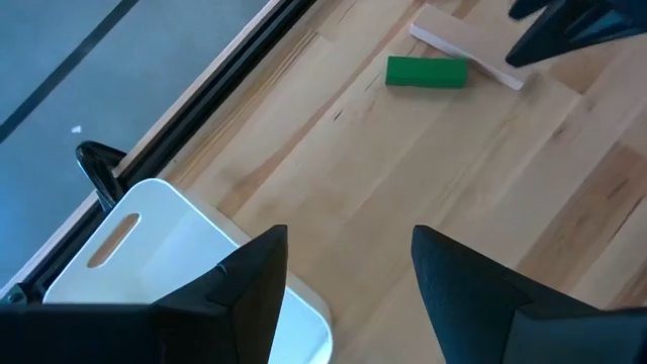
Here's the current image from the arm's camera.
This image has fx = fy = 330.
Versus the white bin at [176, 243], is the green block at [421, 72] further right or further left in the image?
Right

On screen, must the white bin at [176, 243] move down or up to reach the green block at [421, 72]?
Up

